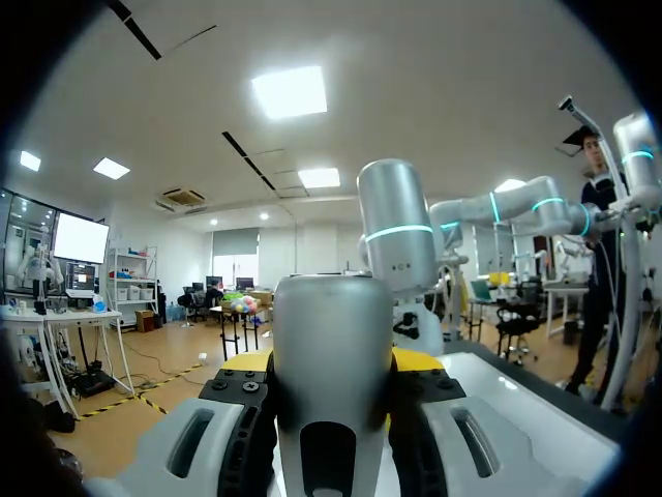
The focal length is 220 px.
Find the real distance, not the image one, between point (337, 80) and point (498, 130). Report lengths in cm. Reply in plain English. Taking depth into account, point (337, 80) and point (498, 130) are 197 cm apart.
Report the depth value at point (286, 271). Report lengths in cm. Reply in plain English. In this image, the depth of point (286, 271) is roughly 495 cm.
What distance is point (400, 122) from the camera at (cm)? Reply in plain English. The range from the camera to point (400, 122) is 200 cm.
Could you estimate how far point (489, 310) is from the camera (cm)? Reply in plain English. The camera depth at point (489, 310) is 322 cm.
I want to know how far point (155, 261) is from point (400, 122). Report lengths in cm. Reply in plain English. Measured point to point, point (155, 261) and point (400, 122) are 511 cm apart.
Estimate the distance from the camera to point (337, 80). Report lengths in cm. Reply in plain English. The camera depth at point (337, 80) is 143 cm.
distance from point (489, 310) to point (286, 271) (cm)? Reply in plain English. Going straight from point (489, 310) to point (286, 271) covers 438 cm.
